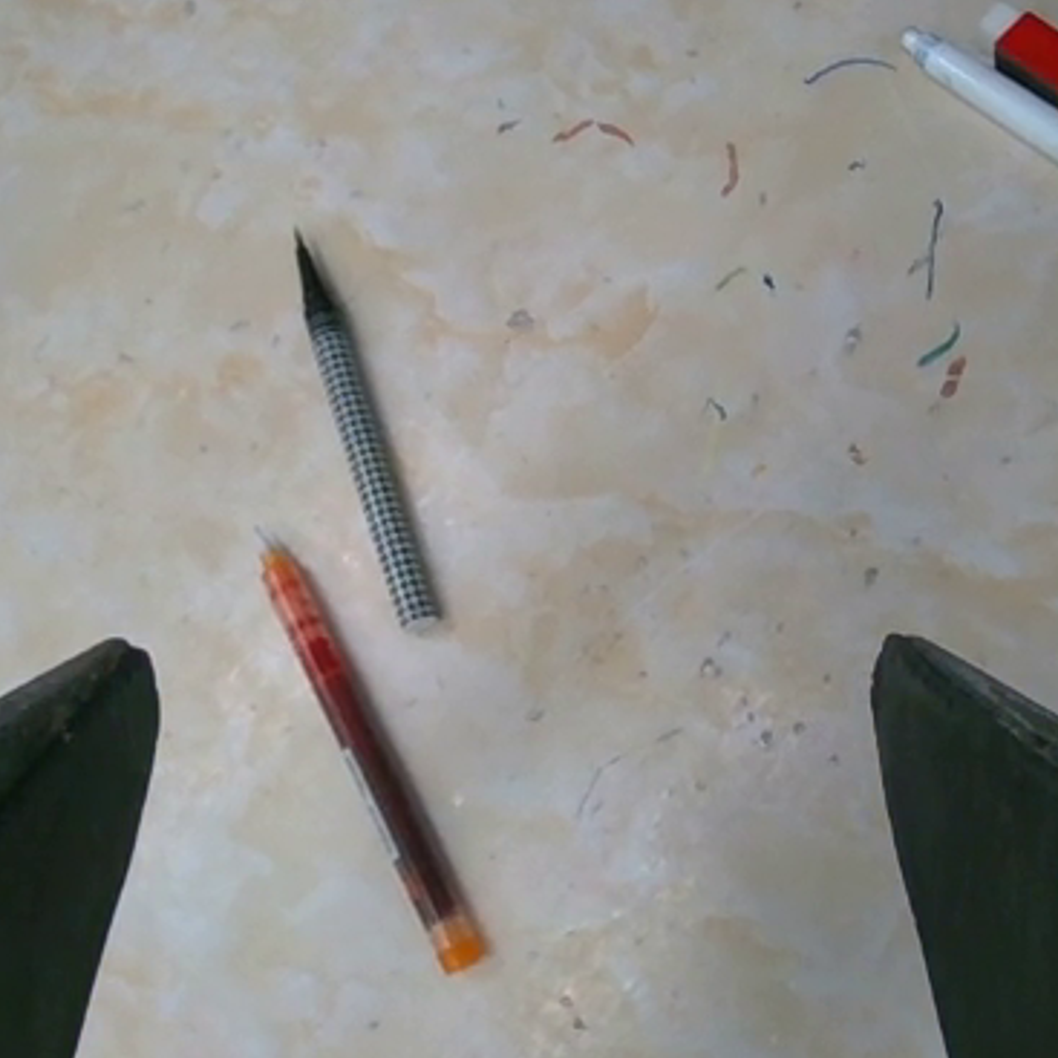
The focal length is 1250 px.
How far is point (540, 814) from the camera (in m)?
0.290
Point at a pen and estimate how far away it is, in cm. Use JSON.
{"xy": [381, 782], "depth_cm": 30.0}
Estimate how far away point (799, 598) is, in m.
0.283
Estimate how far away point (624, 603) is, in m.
0.296
